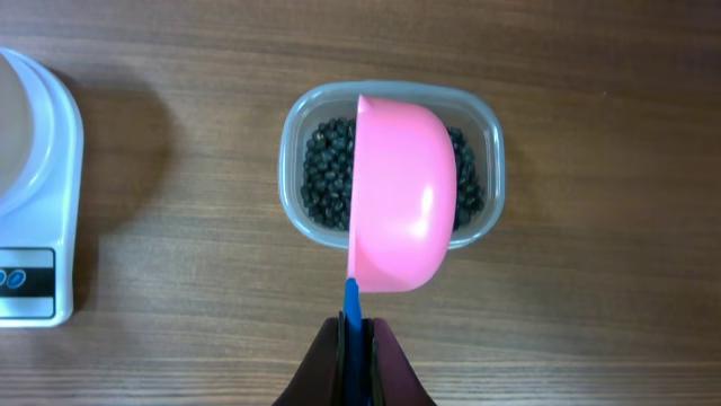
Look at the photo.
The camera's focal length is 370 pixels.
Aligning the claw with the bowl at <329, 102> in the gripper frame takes 1 inch to the left and 1 inch up.
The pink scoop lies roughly 2 inches from the fingertips.
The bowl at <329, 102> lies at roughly 10 inches from the camera.
